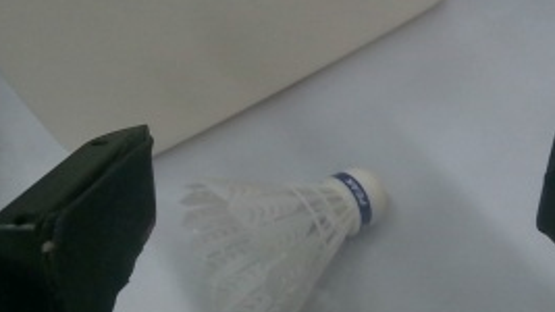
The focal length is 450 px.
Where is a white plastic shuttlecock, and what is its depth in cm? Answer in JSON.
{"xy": [273, 229], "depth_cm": 14.6}
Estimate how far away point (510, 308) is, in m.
0.183
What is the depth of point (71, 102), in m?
0.162
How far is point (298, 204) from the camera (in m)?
0.162
